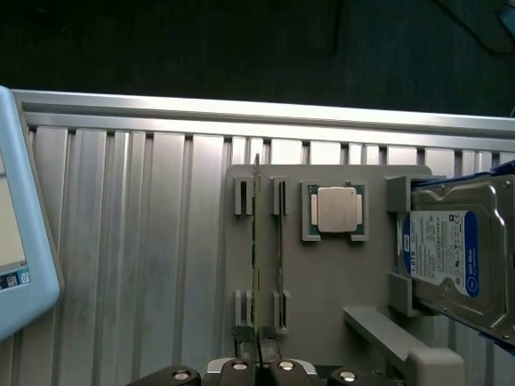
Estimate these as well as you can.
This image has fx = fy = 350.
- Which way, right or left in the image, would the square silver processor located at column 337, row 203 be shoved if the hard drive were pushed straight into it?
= left
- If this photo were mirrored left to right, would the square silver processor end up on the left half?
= yes
